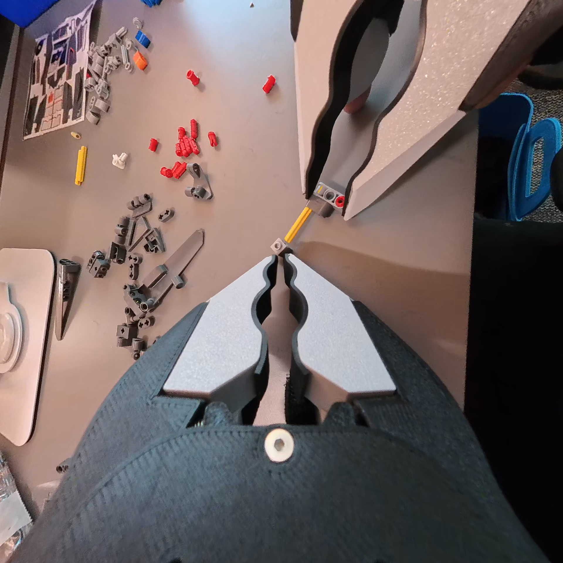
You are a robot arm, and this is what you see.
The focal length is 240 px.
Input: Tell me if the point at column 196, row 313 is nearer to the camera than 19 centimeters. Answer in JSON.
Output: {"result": true}
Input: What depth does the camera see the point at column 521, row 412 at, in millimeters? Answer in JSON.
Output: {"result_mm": 117}
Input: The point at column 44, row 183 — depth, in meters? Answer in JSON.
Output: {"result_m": 0.301}
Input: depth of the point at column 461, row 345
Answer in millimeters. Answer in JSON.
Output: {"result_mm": 113}
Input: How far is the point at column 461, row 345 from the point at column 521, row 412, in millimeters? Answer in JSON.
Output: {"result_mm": 48}
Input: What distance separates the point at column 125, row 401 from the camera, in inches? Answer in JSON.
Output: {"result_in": 2.4}
